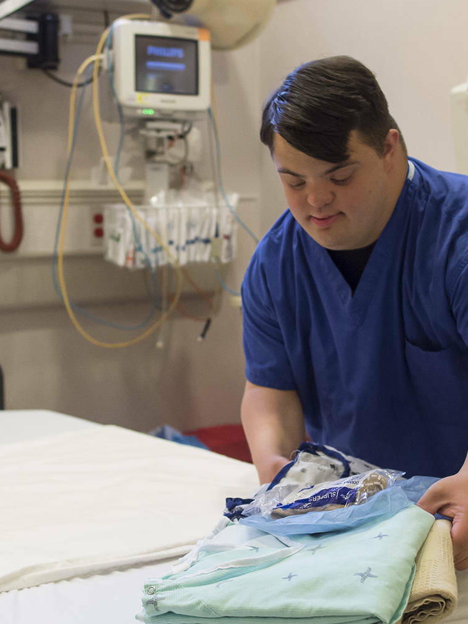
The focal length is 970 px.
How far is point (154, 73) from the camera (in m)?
2.848
